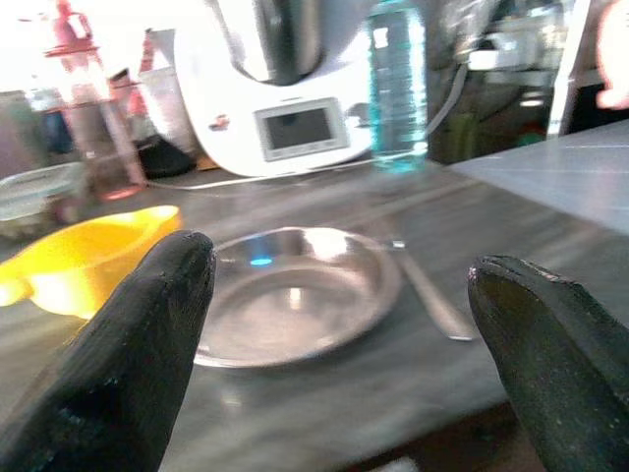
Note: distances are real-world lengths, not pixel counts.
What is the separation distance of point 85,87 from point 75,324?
0.396 metres

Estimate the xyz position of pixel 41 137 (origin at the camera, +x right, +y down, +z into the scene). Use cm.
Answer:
(-47.4, -16.5, 66.9)

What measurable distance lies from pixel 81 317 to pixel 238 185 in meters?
0.310

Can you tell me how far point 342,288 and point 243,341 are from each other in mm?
82

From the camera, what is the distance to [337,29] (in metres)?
0.623

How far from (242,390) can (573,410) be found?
19.7 centimetres

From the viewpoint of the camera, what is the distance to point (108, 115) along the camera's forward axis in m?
0.580

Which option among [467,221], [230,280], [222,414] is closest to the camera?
[222,414]

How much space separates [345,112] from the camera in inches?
22.73

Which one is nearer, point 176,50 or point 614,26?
point 614,26

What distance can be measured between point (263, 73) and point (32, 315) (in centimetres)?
42.2

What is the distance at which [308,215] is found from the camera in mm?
449

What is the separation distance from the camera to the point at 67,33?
1.714ft

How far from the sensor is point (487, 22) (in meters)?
0.687

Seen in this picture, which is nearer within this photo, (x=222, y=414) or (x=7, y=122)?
(x=222, y=414)

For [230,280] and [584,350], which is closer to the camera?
[584,350]

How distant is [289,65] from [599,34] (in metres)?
0.419

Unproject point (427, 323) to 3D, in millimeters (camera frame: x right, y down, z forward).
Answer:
(71, 59, 260)

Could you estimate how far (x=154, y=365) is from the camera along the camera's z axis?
0.066 m

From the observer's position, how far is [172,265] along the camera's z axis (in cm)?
7.8

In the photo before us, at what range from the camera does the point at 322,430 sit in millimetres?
203

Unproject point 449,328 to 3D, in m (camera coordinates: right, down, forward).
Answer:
(0.083, 0.061, 0.252)

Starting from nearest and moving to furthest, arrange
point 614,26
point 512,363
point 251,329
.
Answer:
point 512,363
point 251,329
point 614,26
